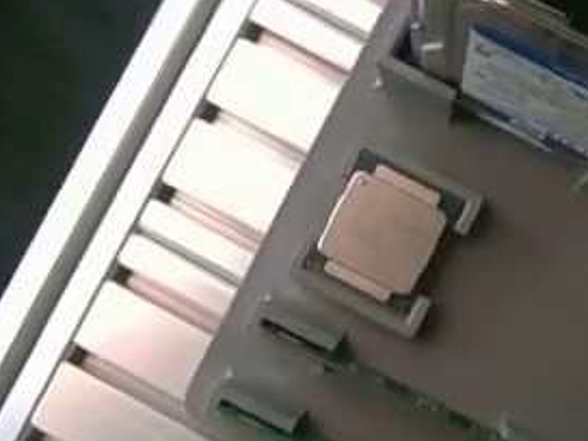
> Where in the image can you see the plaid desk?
I'd need a view that shows the plaid desk, and this one doesn't.
> Which sits further from the lens, pixel (x=44, y=210) or the silver-and-blue hard drive?
Pixel (x=44, y=210)
> Point to the square silver processor.
(x=381, y=230)
